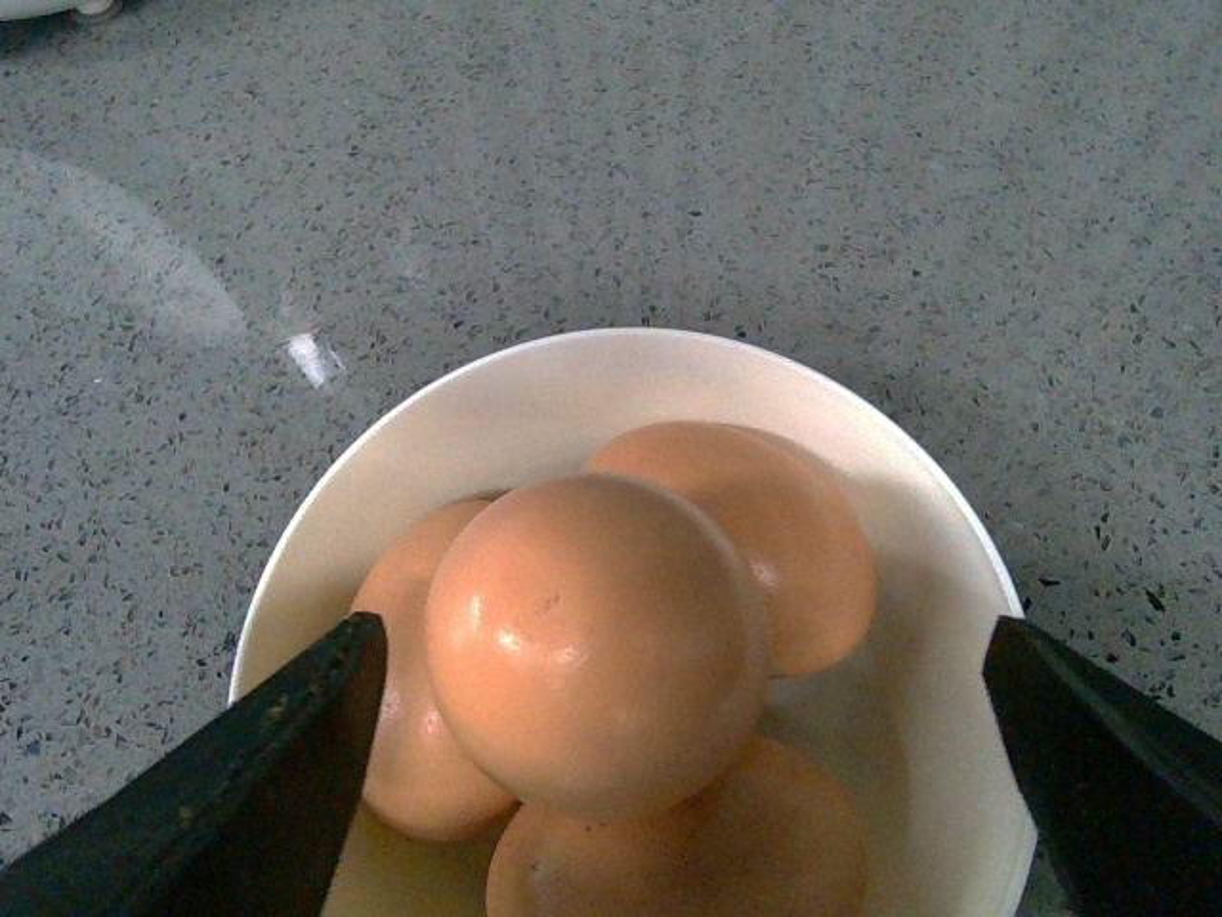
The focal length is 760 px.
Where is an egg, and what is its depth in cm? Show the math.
Position in the image: (596, 631)
Edge pixels: (596, 474), (596, 816)
Apparent span = 816 - 474 = 342 px
True span ≈ 3.8 cm
Depth = focal length · true span / apparent span = 760 · 3.8 / 342 = 8.4 cm
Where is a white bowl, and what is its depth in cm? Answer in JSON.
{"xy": [596, 390], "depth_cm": 13.9}
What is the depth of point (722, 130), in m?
0.227
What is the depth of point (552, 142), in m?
0.230
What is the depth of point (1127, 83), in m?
0.225
